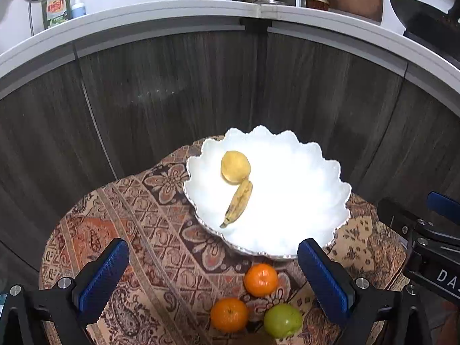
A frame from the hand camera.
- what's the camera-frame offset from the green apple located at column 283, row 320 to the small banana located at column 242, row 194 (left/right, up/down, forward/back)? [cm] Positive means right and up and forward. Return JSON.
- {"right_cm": -3.3, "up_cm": 13.9, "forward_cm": 14.8}
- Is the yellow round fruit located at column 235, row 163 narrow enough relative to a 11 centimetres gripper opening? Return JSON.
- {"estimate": true}
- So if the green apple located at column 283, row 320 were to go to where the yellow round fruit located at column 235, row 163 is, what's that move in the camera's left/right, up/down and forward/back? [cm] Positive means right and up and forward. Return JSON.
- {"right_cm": -4.2, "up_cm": 19.3, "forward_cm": 17.6}
